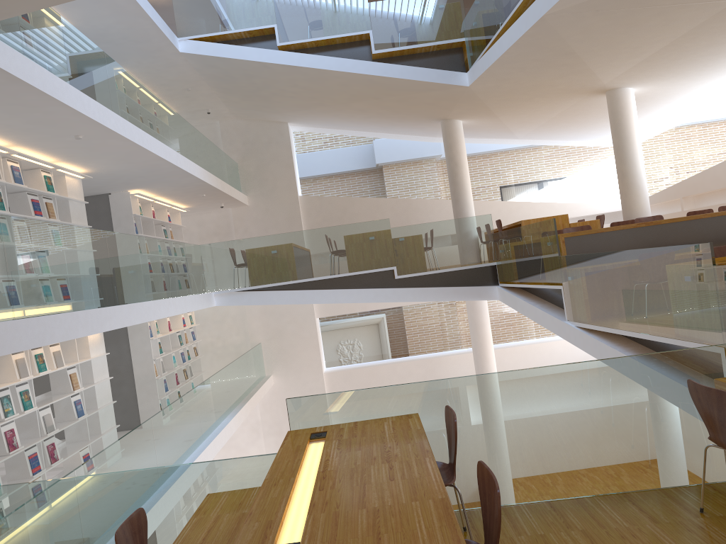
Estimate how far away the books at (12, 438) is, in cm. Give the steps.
Edges: (8, 429), (14, 450)
True size ≈ 21.5 cm
Apparent size = sqrt((14 - 8)^2 + (450 - 429)^2) = 22 px
Focal length ≈ 630 px
Distance from the camera = focal length * true size / apparent size = 630 * 21.5 / 22 = 615.7 cm
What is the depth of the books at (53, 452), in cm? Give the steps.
Edges: (50, 443), (55, 463)
True size ≈ 22.6 cm
Apparent size = sqrt((55 - 50)^2 + (463 - 443)^2) = 21 px
Distance from the camera = focal length * true size / apparent size = 630 * 22.6 / 21 = 678.0 cm
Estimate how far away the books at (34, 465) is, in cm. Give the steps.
Edges: (32, 453), (37, 474)
True size ≈ 21.9 cm
Apparent size = sqrt((37 - 32)^2 + (474 - 453)^2) = 22 px
Distance from the camera = focal length * true size / apparent size = 630 * 21.9 / 22 = 627.1 cm
